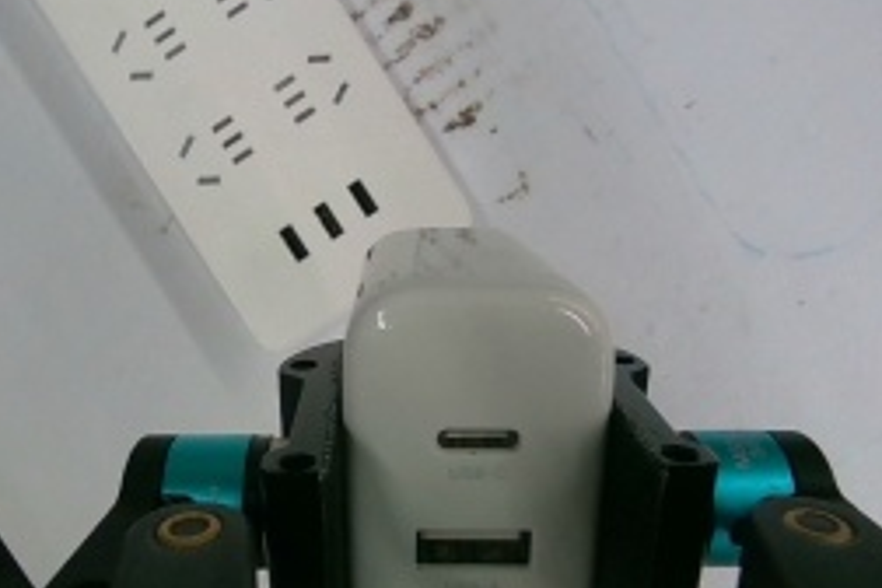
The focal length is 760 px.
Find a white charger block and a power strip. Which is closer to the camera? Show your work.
White charger block: at (477, 351), depth ≈ 8.5 cm
Power strip: at (222, 54), depth ≈ 25.5 cm
Compare the depths: 8.5 < 25.5
Closer: white charger block
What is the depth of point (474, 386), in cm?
8.6
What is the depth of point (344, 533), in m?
0.093
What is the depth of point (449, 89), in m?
0.284
